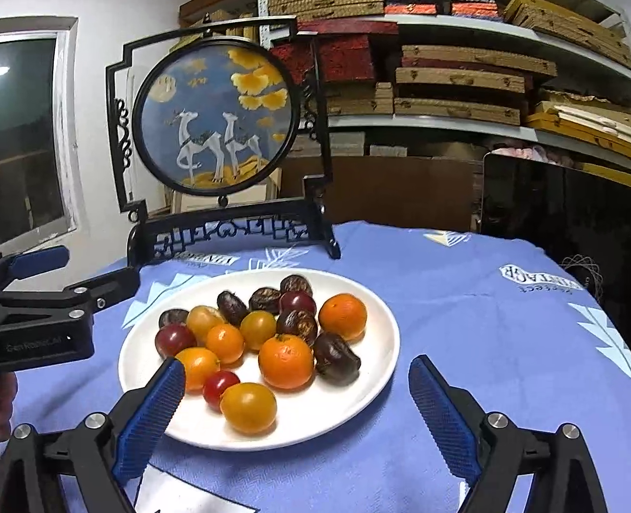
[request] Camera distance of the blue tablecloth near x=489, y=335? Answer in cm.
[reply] 27 centimeters.
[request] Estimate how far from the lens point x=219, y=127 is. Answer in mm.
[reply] 462 millimeters.
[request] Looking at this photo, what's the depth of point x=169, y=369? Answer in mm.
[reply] 95 millimeters.
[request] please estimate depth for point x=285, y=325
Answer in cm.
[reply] 25 centimeters.
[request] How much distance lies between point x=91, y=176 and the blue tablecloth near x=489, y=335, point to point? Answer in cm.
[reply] 152 centimeters.
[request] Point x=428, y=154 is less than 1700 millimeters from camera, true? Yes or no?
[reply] Yes.
